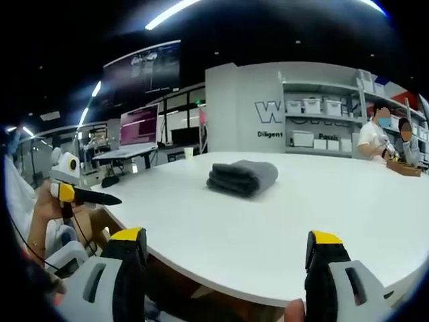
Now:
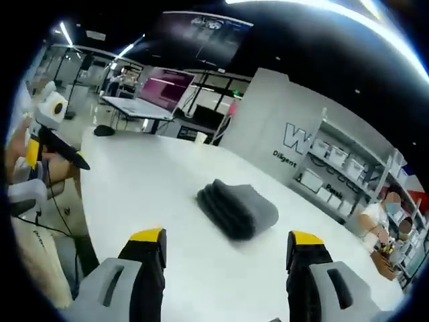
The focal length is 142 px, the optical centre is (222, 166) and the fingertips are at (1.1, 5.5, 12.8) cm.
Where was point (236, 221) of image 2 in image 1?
[244, 183]
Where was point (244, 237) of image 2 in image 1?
[254, 189]
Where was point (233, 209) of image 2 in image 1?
[236, 175]
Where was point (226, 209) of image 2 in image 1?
[232, 179]
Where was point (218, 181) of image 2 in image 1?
[215, 164]
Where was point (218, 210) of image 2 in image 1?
[227, 183]
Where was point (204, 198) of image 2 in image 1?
[212, 183]
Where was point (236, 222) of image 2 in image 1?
[244, 183]
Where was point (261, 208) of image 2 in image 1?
[256, 165]
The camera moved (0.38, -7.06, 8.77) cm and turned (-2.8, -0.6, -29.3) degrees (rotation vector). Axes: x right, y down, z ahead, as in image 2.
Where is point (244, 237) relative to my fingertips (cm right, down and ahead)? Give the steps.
Match in image 1: (254, 189)
Lens distortion: too large to triangulate
Depth by eye ≈ 26.4 cm
Right of the camera ≈ 4.5 cm
Down from the camera ≈ 14.4 cm
From the fingertips = (right, down, depth) − fingertips = (4.5, 14.4, 26.4) − (1.1, 5.5, 12.8) = (3.4, 8.9, 13.6) cm
If I closed now, would that point be between the fingertips? no
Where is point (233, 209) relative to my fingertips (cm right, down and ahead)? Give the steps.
Match in image 1: (236, 175)
Lens distortion: small
Without the rotation = (236, 175) rotated by (2.8, 0.6, 29.3) degrees = (233, 174)
Shift in y = 174 − 209 = -35 px
Pixels from centre = 174 − 166 = 8 px
Depth = (focal length × move down − pixels from centre × move ahead) ÷ shift = (142 × (-7.06) − 8 × 8.77) ÷ (-35) = (-1002.52 − 70.16) ÷ (-35) = -1072.68 ÷ (-35) = 30.6 cm
Right of the camera ≈ 2.5 cm
Down from the camera ≈ 9.5 cm
From the fingertips = (right, down, depth) − fingertips = (2.5, 9.5, 30.6) − (1.1, 5.5, 12.8) = (1.4, 4.0, 17.8) cm
If I closed now, would that point be between the fingertips? no
